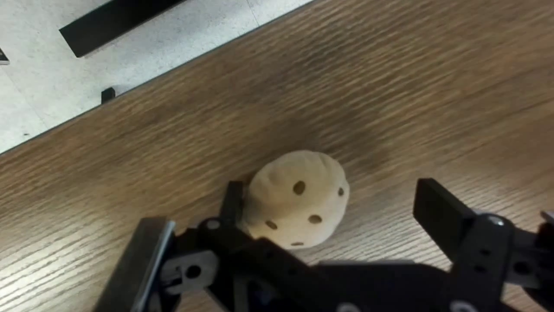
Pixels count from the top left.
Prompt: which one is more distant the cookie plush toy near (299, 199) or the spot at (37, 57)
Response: spot at (37, 57)

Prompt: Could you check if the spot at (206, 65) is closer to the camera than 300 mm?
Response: Yes.

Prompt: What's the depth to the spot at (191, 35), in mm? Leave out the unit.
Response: 869

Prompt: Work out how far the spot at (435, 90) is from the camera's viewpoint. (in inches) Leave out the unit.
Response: 7.0

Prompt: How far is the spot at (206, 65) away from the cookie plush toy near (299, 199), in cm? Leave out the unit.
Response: 8.3

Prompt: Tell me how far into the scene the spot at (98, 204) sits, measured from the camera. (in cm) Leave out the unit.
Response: 18.3

